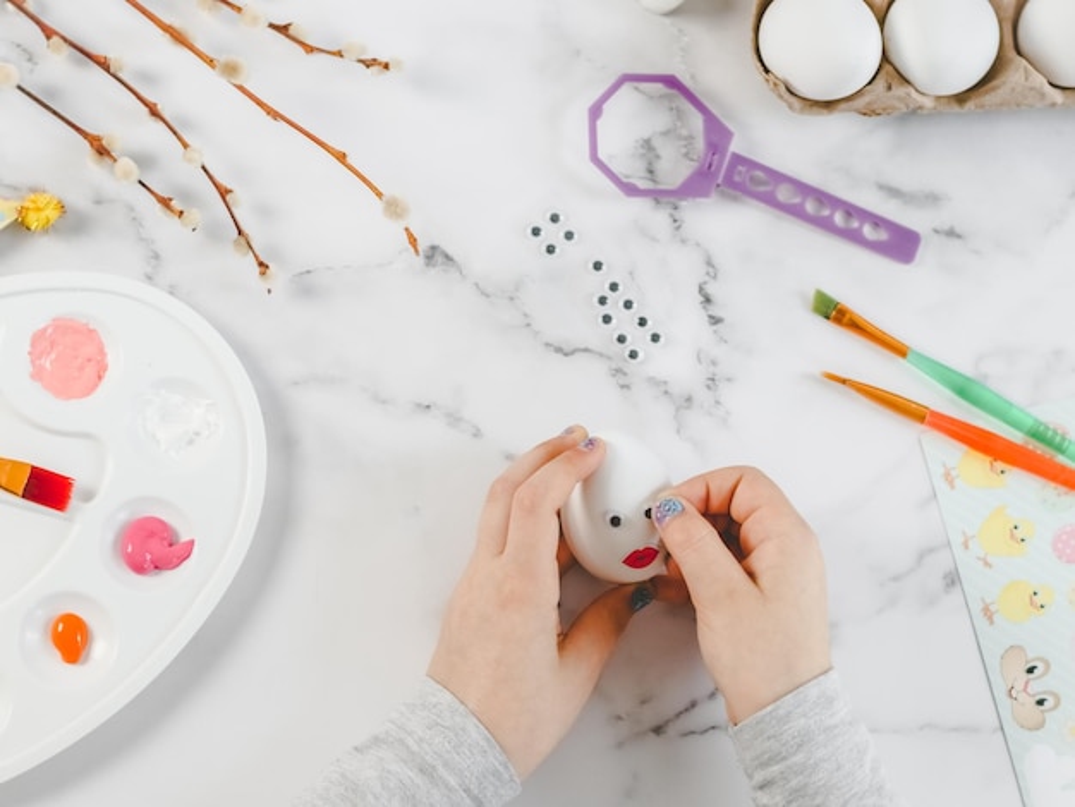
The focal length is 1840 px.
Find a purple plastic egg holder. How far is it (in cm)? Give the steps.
Position in the image: (751, 177)
Opposite edges: (589, 109), (916, 253)
Size in the image = sqrt((916 - 589)**2 + (253 - 109)**2) = 357 px
Real size ~ 13.9 cm
Depth = focal length * real size / size in the image = 1840 * 13.9 / 357 = 71.6 cm
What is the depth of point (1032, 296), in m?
0.72
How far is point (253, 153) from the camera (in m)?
0.71
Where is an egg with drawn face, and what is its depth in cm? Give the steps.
Position in the image: (617, 514)
Opposite edges: (610, 581), (625, 435)
Size in the image = sqrt((625 - 610)**2 + (581 - 435)**2) = 147 px
Real size ~ 5.2 cm
Depth = focal length * real size / size in the image = 1840 * 5.2 / 147 = 65.1 cm
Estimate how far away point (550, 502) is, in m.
0.64
